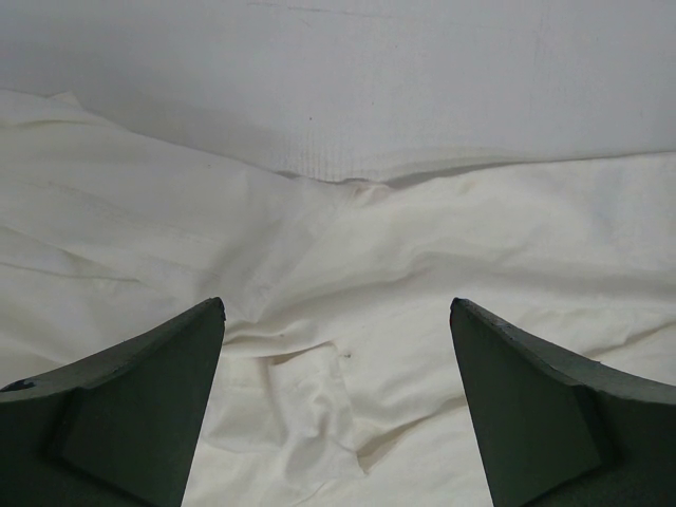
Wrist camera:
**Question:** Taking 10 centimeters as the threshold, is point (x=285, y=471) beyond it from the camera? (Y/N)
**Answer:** Y

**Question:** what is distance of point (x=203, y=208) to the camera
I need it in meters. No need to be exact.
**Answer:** 0.21 meters

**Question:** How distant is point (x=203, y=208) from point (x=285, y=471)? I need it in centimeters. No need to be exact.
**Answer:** 18 centimeters

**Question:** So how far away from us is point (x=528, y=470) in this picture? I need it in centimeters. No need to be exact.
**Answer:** 9 centimeters

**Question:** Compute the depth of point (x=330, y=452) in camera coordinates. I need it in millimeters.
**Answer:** 276 millimeters

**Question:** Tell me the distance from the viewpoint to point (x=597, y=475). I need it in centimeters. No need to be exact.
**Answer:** 7 centimeters

